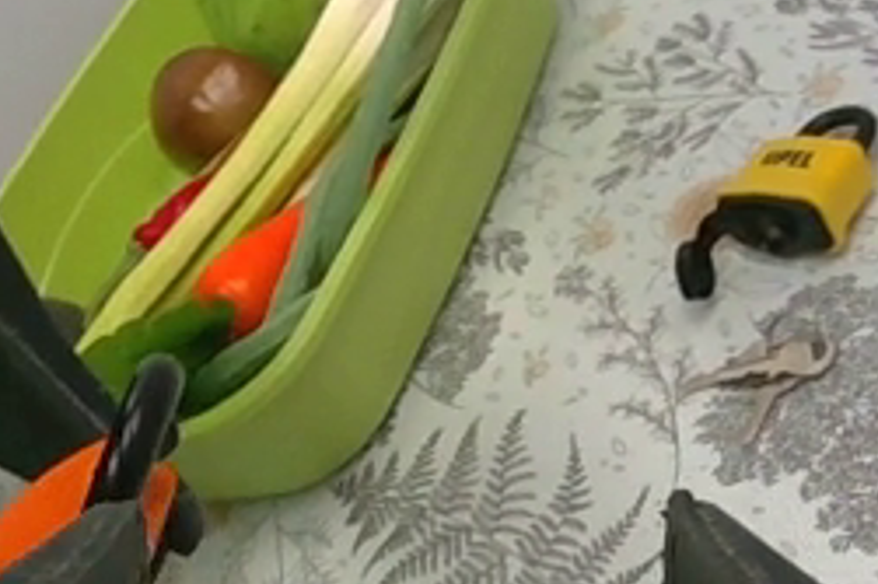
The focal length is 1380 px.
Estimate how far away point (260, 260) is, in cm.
55.3
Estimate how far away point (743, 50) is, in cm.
59.4
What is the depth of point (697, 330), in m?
0.511
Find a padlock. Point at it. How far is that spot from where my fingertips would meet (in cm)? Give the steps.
Where the fingertips would meet: pixel (404, 528), depth ≈ 14.9 cm
Padlock: pixel (792, 204), depth ≈ 48.5 cm
Ahead = object depth − fingertip depth = 48.5 − 14.9 = 33.6 cm
Right of the fingertips ≈ 13.4 cm
Down from the fingertips ≈ -7.1 cm
Total distance = √(ahead² + right² + down²) = √(33.6² + 13.4² + (-7.1)²) = 36.9 cm
